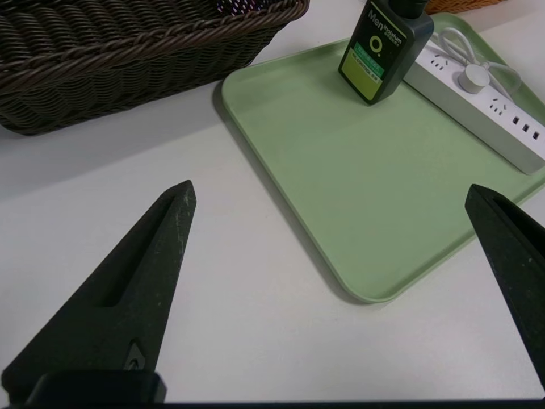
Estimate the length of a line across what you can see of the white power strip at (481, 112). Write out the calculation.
Real size ≈ 5.5 cm
Opposite edges: (469, 129), (498, 91)
Apparent size = √((498 - 469)² + (129 - 91)²) = 48 px
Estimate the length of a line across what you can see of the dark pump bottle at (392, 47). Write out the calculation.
Real size ≈ 6.7 cm
Opposite edges: (357, 24), (414, 61)
Apparent size = √((414 - 357)² + (61 - 24)²) = 68 px
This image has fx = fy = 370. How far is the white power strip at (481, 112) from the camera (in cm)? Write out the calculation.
Distance from the camera = focal length · real size / apparent size = 370 · 5.5 / 48 = 42.4 cm
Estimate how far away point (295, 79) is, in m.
0.401
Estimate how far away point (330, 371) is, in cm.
28.2
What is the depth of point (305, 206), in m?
0.337
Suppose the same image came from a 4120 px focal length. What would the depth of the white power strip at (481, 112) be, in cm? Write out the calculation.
Distance from the camera = focal length · real size / apparent size = 4120 · 5.5 / 48 = 472.1 cm
